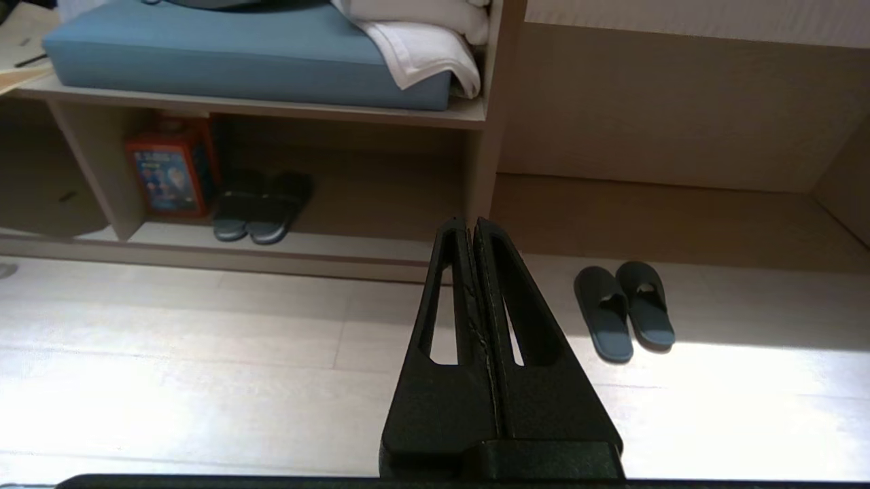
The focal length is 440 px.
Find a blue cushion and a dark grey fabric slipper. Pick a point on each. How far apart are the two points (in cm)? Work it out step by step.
Blue cushion: at (285, 51), depth ≈ 76.1 cm
Dark grey fabric slipper: at (599, 294), depth ≈ 101.1 cm
Offset in the image plane ≈ 78.3 cm
Depth offset = 101.1 − 76.1 = 25.0 cm
Distance = √(offset in the image plane² + depth offset²) = √(78.3² + 25.0²) = 82.2 cm
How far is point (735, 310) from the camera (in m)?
1.05
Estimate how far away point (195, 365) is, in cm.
85.5
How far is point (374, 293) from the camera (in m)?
1.03
